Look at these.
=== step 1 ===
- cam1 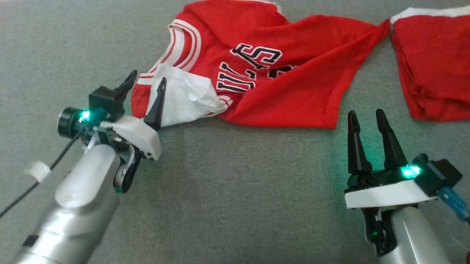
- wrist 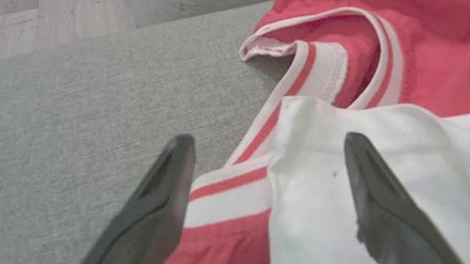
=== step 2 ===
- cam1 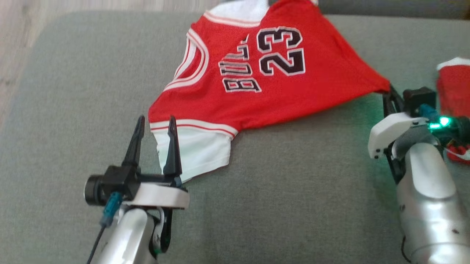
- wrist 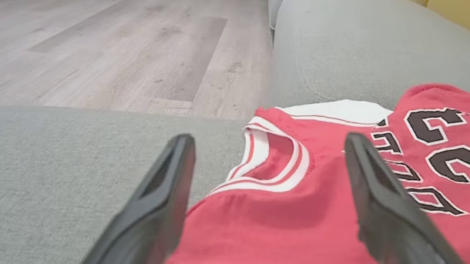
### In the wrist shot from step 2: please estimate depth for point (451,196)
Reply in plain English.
About 10.2 inches.

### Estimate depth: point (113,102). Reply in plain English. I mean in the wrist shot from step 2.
The depth is 46.5 inches.

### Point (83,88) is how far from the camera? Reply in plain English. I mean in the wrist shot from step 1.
Maybe 8.0 inches.

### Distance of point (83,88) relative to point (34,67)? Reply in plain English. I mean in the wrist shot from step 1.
Estimated: 1.6 inches.

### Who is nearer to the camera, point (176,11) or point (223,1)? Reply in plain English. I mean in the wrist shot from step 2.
It looks like point (176,11) is nearer.

